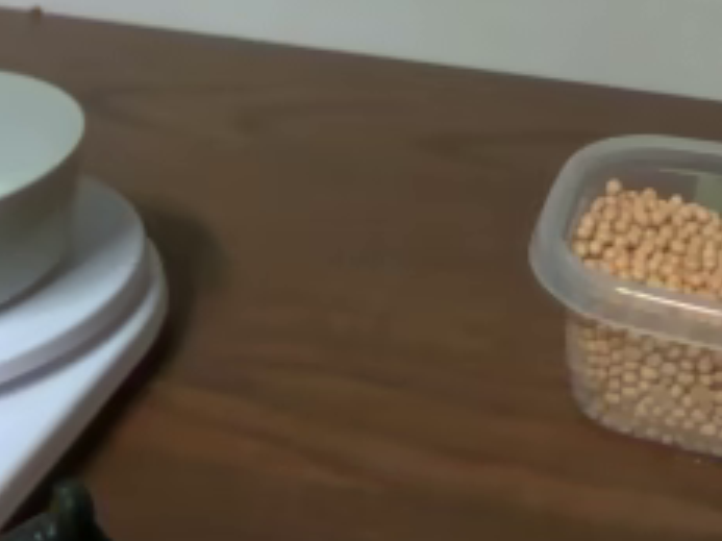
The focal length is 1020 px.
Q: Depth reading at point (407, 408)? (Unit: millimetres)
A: 372
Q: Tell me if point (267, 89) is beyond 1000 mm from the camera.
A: nope
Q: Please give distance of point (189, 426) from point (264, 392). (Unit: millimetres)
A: 28
